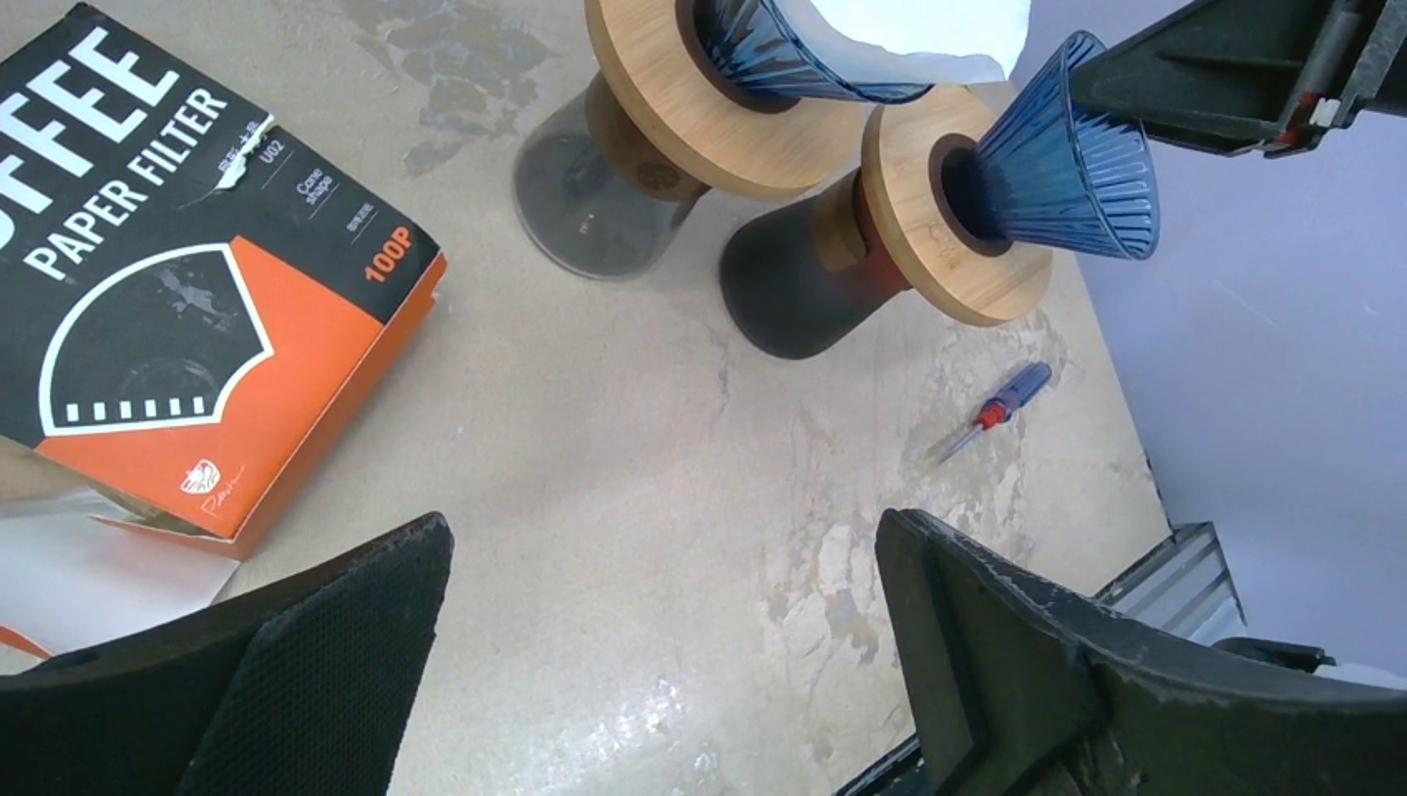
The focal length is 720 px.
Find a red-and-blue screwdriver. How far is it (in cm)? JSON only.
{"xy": [999, 410], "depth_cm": 51.5}
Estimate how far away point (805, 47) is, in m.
0.201
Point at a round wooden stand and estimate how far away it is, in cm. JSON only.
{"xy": [759, 153], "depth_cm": 25.8}
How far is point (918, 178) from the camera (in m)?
0.305
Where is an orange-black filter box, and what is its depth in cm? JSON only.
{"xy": [218, 277], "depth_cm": 22.9}
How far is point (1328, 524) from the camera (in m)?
0.594
